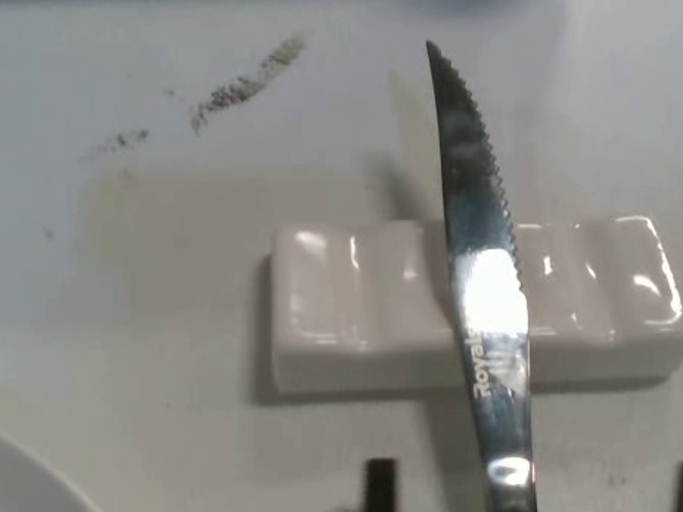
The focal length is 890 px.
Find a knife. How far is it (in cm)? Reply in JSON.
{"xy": [489, 301], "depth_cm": 21.0}
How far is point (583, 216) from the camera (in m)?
0.254
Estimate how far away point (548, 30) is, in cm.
28.5
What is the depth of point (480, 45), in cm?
28.0
